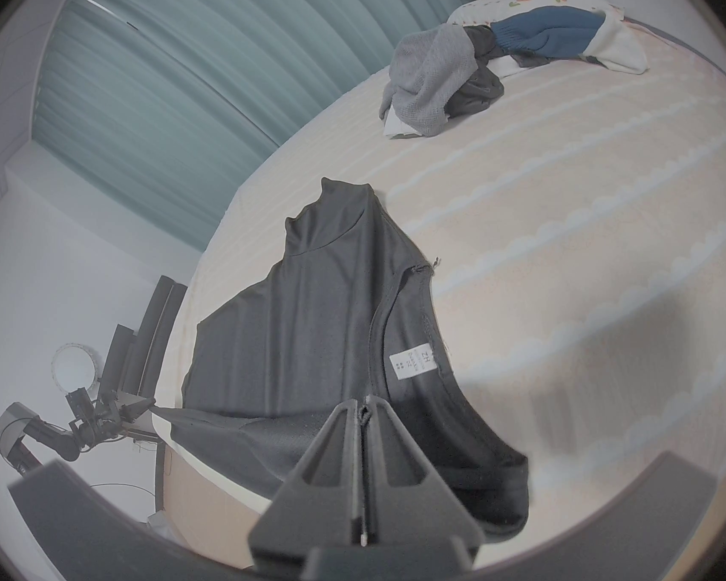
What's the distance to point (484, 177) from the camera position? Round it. 8 inches
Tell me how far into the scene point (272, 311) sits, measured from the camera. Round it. 12 inches
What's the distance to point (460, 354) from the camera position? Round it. 6 inches
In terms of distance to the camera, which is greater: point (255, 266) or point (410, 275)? point (255, 266)
